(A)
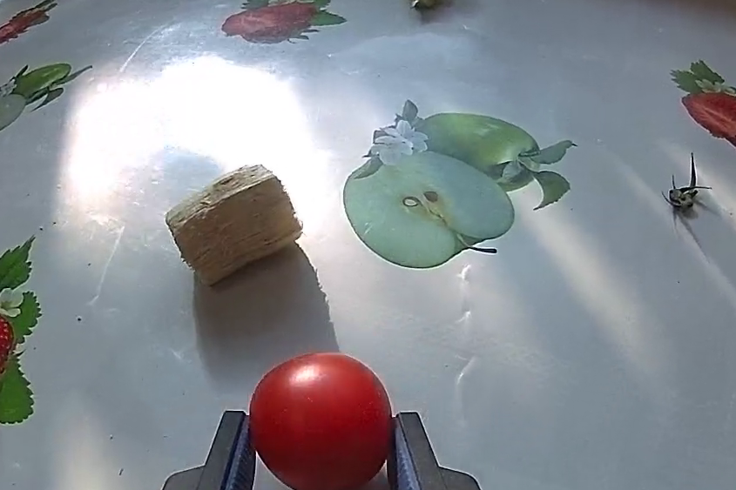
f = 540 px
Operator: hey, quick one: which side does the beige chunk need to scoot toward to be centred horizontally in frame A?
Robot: right
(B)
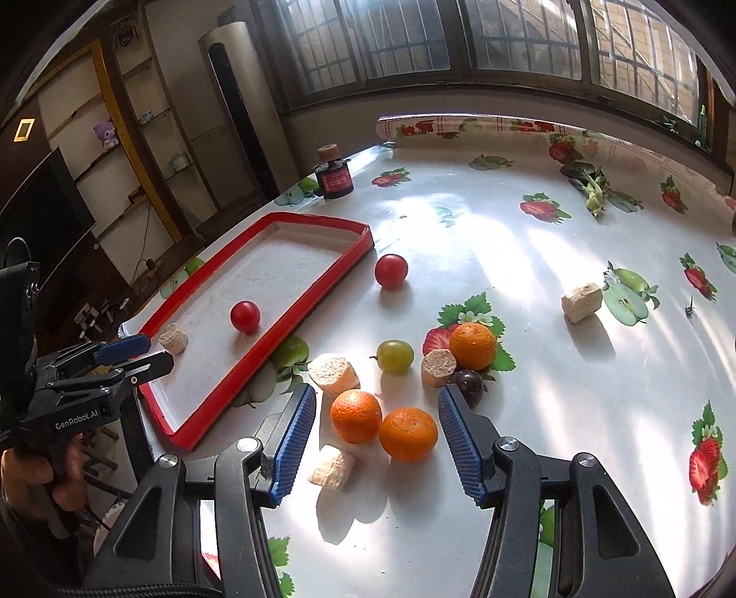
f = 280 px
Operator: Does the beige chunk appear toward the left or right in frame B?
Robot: right
